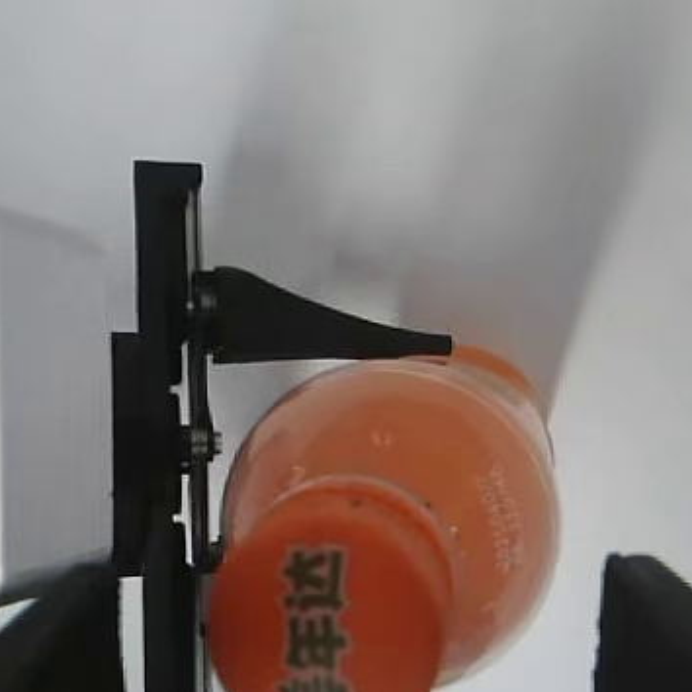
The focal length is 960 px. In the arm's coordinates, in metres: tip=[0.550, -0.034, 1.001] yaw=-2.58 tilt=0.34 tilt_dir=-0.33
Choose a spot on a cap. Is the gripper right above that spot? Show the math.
Cap: pixel (327, 642)
Going straight down, the gripper lands at: (363, 634)
Gap right in the picture ≈ -0.002 m
Gap up in the picture ≈ 0.002 m
Picture right, in the arm's axes = (cos(yaw), sin(yaw)) = (cos(-2.58), sin(-2.58)) = (-0.846, -0.533)
Picture up, in the arm's axes = (-sin(yaw), cos(yaw)) = (0.533, -0.846)
Move = gap right × picture right + gap up × picture up = -0.002 × (-0.846, -0.533) + 0.002 × (0.533, -0.846) = (0.003, -0.001) m
New position = tip + move = (0.550, -0.034) + (0.003, -0.001) = (0.553, -0.035) m
Distance to move = √(0.003² + (-0.001)²) = 0.003 m
Lined up (within 0.02 m)? 0.003 < 0.02, so yes
